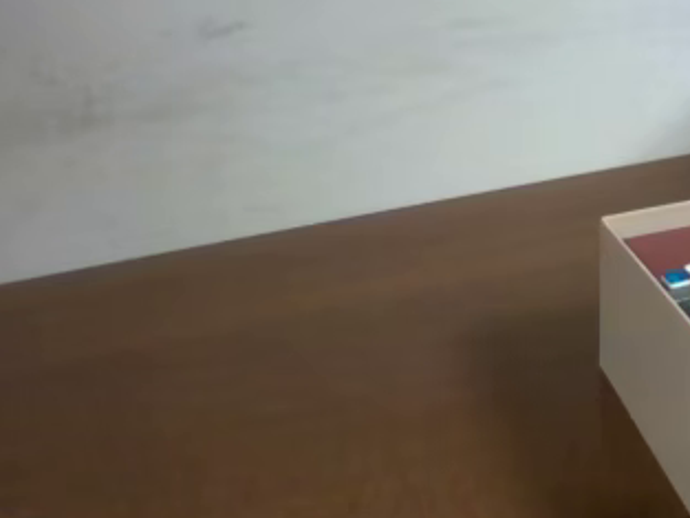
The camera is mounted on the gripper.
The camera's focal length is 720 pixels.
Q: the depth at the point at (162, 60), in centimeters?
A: about 57 centimeters
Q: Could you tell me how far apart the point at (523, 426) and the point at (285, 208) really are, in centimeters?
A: about 33 centimeters
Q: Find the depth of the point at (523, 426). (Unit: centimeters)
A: about 36 centimeters
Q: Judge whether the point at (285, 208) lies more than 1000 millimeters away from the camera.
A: no
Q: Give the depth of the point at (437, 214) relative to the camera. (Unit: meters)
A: about 0.61 meters
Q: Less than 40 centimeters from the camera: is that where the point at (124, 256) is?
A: no
